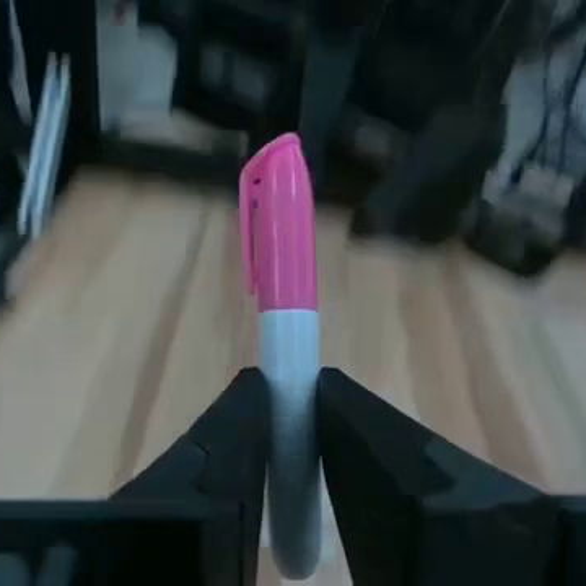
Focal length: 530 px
what in-plane offset gets the end effector aligned with the pink cap seen at (272, 212) in the wrist cam view
(in centimeters) Return JSON. Positive means left and down. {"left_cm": 0.4, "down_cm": -3.4}
would 2 cm of forward travel leave the gripper short of the pink cap seen at (272, 212)
Return JSON. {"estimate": false}
